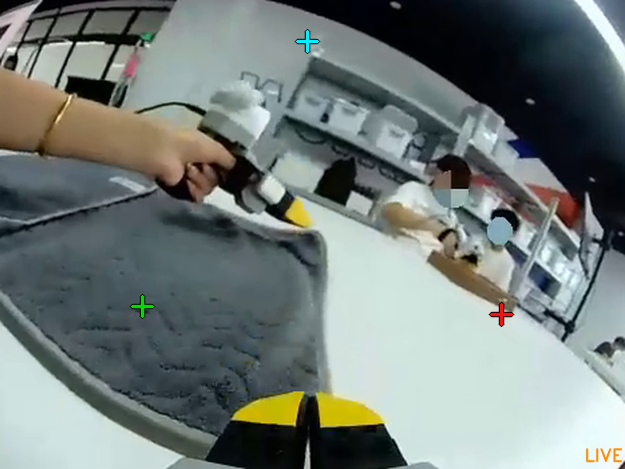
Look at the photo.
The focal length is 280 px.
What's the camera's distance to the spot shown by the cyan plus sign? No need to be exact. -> 9 ft
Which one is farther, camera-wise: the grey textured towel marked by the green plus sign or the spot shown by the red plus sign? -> The spot shown by the red plus sign
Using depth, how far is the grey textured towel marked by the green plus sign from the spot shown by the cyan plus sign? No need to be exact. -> 12 ft
